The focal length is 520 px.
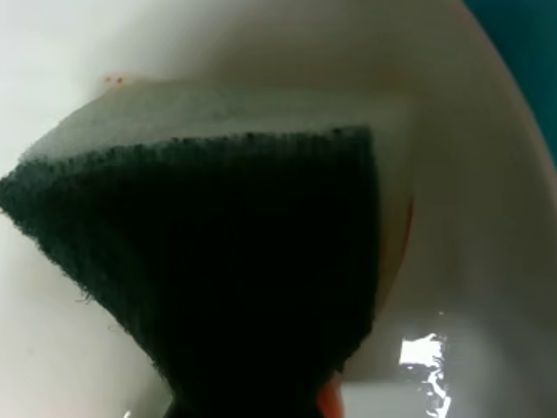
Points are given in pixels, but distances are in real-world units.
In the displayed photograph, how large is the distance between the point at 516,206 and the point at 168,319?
5.6 centimetres

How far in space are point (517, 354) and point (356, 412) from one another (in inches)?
1.20

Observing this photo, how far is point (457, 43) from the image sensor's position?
0.08 meters

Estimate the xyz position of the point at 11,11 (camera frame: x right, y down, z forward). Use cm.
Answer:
(-4.8, -3.5, 8.9)

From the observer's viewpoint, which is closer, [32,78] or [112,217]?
[112,217]

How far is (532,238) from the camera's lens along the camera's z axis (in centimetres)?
8.5

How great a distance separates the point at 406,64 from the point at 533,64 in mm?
20

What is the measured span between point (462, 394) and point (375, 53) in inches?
2.42

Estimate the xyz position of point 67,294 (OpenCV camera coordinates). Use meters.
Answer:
(-0.044, 0.018, 0.105)

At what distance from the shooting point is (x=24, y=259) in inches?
4.10

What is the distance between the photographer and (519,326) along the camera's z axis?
89 millimetres

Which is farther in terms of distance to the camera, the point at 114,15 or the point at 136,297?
the point at 114,15

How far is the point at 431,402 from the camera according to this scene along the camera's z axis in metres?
0.10

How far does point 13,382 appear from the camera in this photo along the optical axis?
113mm

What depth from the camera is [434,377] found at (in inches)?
3.75

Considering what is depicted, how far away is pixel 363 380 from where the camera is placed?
3.84 inches

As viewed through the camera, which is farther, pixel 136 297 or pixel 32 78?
pixel 32 78

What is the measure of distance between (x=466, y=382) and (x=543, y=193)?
3.6cm

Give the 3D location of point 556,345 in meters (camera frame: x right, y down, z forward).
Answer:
(0.045, 0.022, 0.088)

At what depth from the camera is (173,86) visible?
8.4cm
